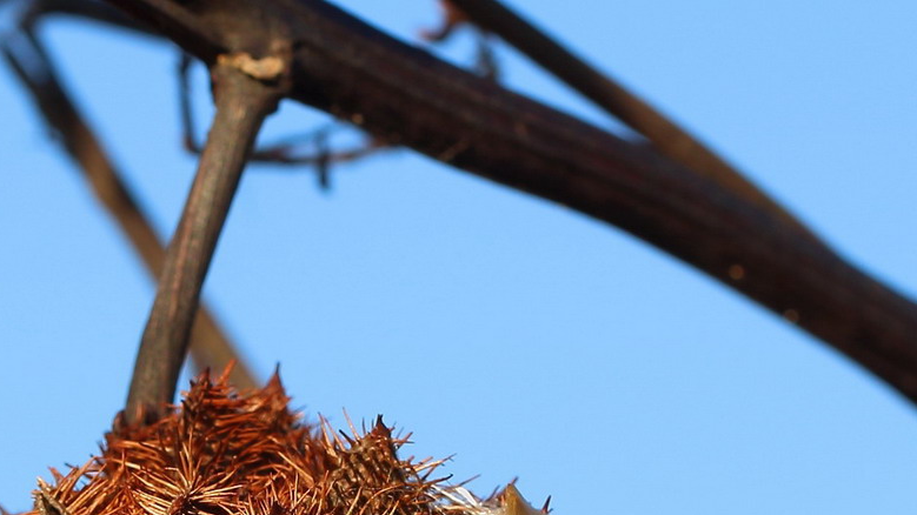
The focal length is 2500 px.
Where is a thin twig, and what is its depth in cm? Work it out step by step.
Pixel: (201, 222)
Edge pixels: (134, 420), (258, 60)
Size in pixels = √((258 − 134)² + (420 − 60)²) = 381 px
Real size ≈ 1.7 cm
Depth = focal length × real size ÷ size in pixels = 2500 × 1.7 ÷ 381 = 11.2 cm
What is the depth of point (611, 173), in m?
0.115
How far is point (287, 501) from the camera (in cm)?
10.7
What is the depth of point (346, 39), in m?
0.112
